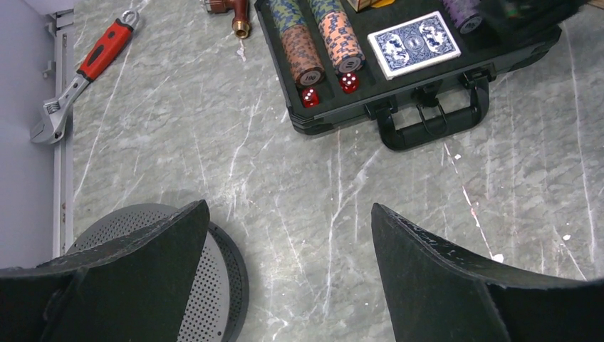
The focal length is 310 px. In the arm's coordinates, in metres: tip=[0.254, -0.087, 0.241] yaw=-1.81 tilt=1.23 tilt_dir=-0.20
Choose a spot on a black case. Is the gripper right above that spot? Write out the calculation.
Black case: pixel (489, 58)
Going straight down, the gripper lands at: (315, 251)
Gap right in the picture ≈ 0.208 m
Gap up in the picture ≈ 0.211 m
Picture right, in the arm's axes = (cos(yaw), sin(yaw)) = (cos(-1.81), sin(-1.81)) = (-0.237, -0.972)
Picture up, in the arm's axes = (-sin(yaw), cos(yaw)) = (0.972, -0.237)
Move = gap right × picture right + gap up × picture up = 0.208 × (-0.237, -0.972) + 0.211 × (0.972, -0.237) = (0.156, -0.252) m
Target = tip + move = (0.254, -0.087) + (0.156, -0.252) = (0.410, -0.339) m
Length of the move = √(0.156² + (-0.252)²) = 0.296 m
Lined up (within 0.02 m)? 0.296 ≥ 0.02, so no
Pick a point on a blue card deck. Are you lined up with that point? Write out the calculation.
Blue card deck: pixel (414, 45)
Going straight down, the gripper lands at: (315, 251)
Gap right in the picture ≈ 0.123 m
Gap up in the picture ≈ 0.231 m
Picture right, in the arm's axes = (cos(yaw), sin(yaw)) = (cos(-1.81), sin(-1.81)) = (-0.237, -0.972)
Picture up, in the arm's axes = (-sin(yaw), cos(yaw)) = (0.972, -0.237)
Move = gap right × picture right + gap up × picture up = 0.123 × (-0.237, -0.972) + 0.231 × (0.972, -0.237) = (0.195, -0.174) m
Target = tip + move = (0.254, -0.087) + (0.195, -0.174) = (0.449, -0.261) m
Length of the move = √(0.195² + (-0.174)²) = 0.261 m
Lined up (within 0.02 m)? 0.261 ≥ 0.02, so no
